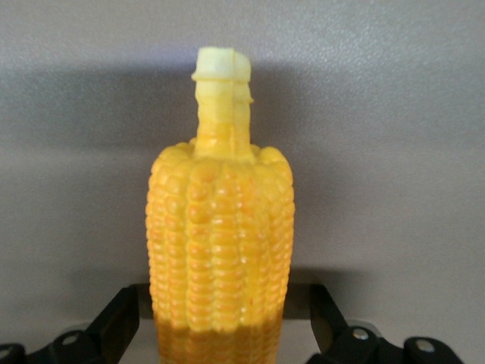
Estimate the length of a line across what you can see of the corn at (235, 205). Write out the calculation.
True span ≈ 5.2 cm
Edge pixels: (146, 205), (293, 205)
Span in the image = 293 − 146 = 147 px
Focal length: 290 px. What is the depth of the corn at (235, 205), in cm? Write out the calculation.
Depth = focal length × true span ÷ span in the image = 290 × 5.2 ÷ 147 = 10.3 cm
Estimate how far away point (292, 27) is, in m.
0.107
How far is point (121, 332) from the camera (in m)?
0.128
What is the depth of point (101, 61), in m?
0.112
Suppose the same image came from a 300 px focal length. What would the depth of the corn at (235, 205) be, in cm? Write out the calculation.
Depth = focal length × true span ÷ span in the image = 300 × 5.2 ÷ 147 = 10.6 cm
